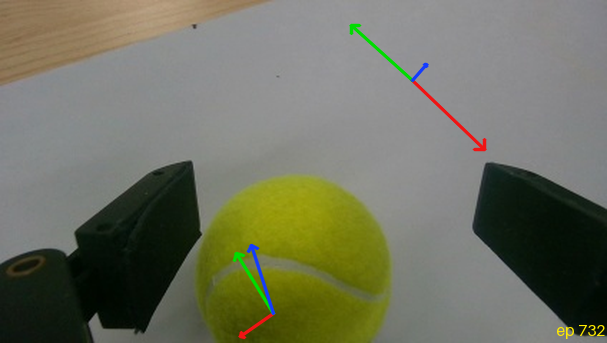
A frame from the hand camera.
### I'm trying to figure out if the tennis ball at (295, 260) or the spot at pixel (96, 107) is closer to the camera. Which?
tennis ball at (295, 260)

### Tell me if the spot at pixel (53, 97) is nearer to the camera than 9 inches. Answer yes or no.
Yes.

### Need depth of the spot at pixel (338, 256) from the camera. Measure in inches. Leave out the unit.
3.3

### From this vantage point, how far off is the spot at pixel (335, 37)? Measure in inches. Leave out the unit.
7.9

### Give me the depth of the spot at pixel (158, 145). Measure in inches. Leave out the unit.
5.9

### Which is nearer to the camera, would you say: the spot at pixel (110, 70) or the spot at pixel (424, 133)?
spot at pixel (110, 70)

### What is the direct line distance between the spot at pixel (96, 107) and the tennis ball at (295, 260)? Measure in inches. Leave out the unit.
5.2

